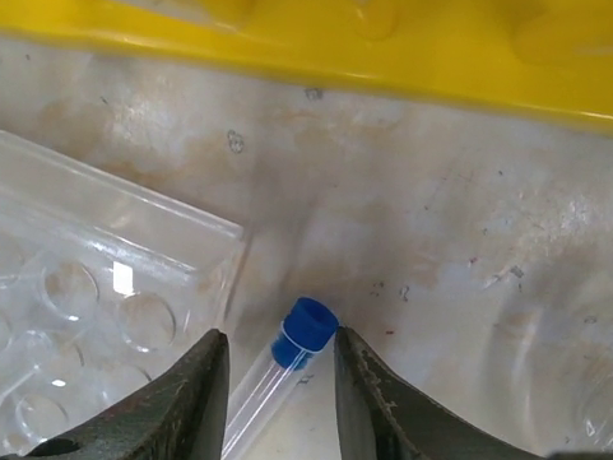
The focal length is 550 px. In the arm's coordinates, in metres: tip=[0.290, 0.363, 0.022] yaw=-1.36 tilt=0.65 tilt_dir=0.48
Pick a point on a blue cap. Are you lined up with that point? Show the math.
Blue cap: at (310, 325)
Where the gripper would land if lowered straight down: (282, 340)
Error right in the picture ≈ 0.009 m
Error up in the picture ≈ 0.007 m
Picture right, in the arm's axes = (cos(yaw), sin(yaw)) = (cos(-1.36), sin(-1.36)) = (0.209, -0.978)
Picture up, in the arm's axes = (-sin(yaw), cos(yaw)) = (0.978, 0.209)
Move = error right · picture right + error up · picture up = 0.009 · (0.209, -0.978) + 0.007 · (0.978, 0.209) = (0.009, -0.007) m
New position = tip + move = (0.290, 0.363) + (0.009, -0.007) = (0.299, 0.356) m
Distance to move = √(0.009² + (-0.007)²) = 0.011 m
Lined up (within 0.02 m)? 0.011 < 0.02, so yes
